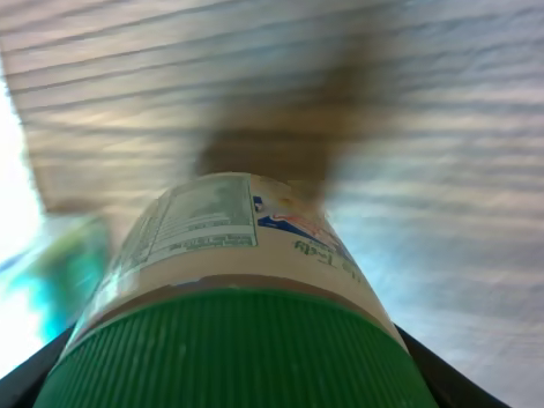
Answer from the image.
**Question:** Does the gap between the lens and the point at (340, 318) exceed 12 centimeters? Write 1 for yes and 0 for no.
**Answer:** 0

**Question:** What depth would a depth sensor at the camera report for the point at (135, 89) in cm? Digits only.
**Answer:** 13.6

**Question:** What's the depth to the ribbed green cap at (229, 354) in cm? Digits only.
**Answer:** 5.5

**Question:** I'd like the distance from the camera to the point at (322, 83). (in cm) Digits only.
**Answer:** 12.5

